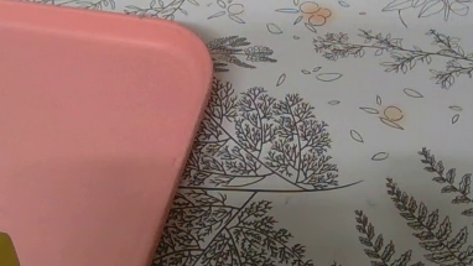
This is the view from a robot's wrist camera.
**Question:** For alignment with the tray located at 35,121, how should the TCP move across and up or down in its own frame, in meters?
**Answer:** left: 0.091 and down: 0.034

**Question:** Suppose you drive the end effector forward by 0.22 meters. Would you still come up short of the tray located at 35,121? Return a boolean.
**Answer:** false

